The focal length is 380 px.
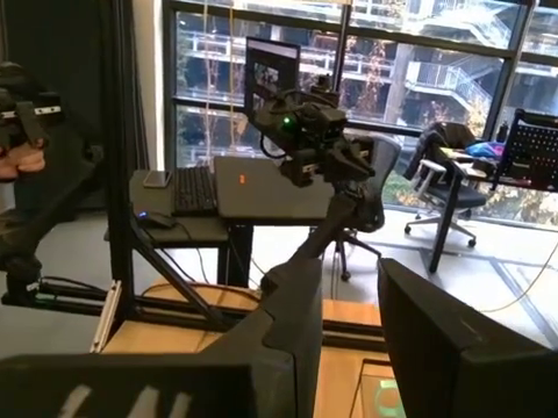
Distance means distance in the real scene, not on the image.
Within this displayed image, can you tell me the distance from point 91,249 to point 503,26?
419.6cm

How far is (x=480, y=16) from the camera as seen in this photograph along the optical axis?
3506 mm

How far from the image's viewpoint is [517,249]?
3.507 metres

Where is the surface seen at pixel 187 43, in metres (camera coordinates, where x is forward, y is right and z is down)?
(3.823, -0.886, -1.632)

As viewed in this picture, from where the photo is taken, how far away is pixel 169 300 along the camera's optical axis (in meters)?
0.972

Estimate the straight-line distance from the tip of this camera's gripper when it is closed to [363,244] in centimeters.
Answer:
309.3

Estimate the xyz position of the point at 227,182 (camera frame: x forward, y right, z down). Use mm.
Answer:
(1469, -192, -99)

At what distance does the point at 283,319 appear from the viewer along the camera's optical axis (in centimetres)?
6.8

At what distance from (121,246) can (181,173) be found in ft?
2.826

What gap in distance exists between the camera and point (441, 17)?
3.557 m

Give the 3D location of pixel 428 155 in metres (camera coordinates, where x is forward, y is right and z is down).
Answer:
(3.534, 1.454, -0.526)

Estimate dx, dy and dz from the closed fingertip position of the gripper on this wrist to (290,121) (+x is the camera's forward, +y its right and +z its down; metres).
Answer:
(0.536, -0.002, -0.168)

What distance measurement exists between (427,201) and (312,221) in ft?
9.195

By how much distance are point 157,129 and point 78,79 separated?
0.882 metres

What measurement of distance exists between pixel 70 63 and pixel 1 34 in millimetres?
417

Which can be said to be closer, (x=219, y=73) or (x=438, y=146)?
(x=438, y=146)

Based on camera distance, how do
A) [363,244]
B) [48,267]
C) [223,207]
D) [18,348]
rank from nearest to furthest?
[223,207] < [18,348] < [48,267] < [363,244]

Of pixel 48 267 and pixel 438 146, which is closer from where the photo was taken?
pixel 48 267

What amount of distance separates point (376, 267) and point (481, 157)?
1.140 m

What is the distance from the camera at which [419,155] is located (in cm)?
362.2

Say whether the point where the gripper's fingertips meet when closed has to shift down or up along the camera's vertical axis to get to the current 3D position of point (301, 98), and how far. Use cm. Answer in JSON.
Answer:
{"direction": "up", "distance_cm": 21.8}

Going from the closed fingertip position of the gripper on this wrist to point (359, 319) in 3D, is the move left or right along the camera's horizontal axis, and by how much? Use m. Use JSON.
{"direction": "right", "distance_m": 0.193}

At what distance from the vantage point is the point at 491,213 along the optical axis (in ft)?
12.838

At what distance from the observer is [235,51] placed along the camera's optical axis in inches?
149.85

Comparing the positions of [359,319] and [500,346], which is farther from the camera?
[359,319]

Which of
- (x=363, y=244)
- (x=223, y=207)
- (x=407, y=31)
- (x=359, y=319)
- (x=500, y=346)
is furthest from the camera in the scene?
(x=407, y=31)

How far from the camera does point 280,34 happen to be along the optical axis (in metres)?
3.711
